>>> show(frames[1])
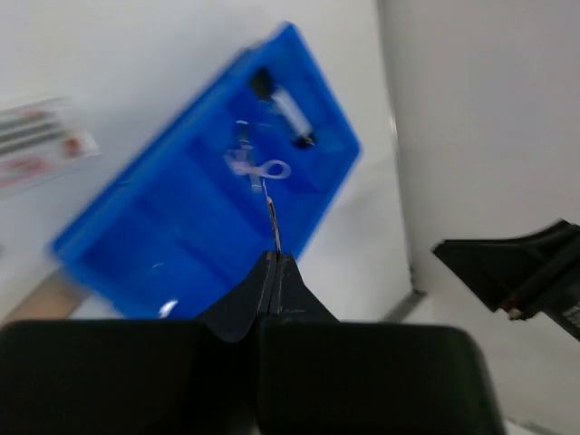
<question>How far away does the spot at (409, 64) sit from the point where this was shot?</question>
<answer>71.3 cm</answer>
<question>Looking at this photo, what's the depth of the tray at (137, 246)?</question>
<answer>36.7 cm</answer>
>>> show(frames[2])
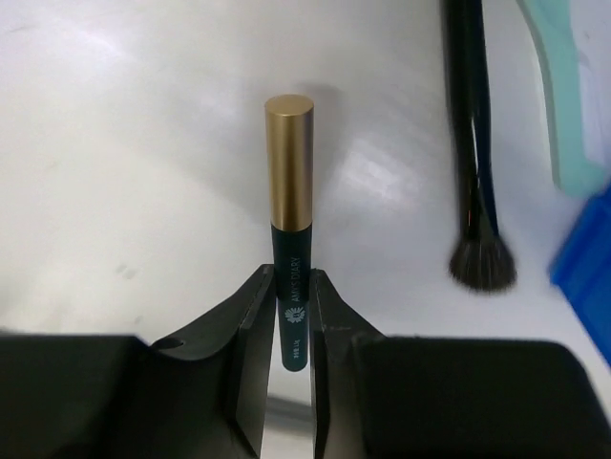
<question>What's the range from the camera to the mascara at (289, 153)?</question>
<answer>10.5 cm</answer>
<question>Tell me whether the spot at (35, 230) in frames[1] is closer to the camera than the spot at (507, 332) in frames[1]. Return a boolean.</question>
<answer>True</answer>
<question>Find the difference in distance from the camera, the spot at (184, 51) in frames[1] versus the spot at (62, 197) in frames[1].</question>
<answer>7.8 cm</answer>
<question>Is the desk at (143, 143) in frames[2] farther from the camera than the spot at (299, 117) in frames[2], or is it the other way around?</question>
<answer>The desk at (143, 143) in frames[2]</answer>
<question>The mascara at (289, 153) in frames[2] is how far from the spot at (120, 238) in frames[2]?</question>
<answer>10.0 cm</answer>
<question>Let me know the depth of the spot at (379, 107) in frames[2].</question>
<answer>12.5 cm</answer>
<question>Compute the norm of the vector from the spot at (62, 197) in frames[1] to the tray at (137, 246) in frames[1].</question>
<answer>8.2 cm</answer>
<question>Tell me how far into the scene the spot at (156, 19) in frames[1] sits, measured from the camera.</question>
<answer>37.6 cm</answer>
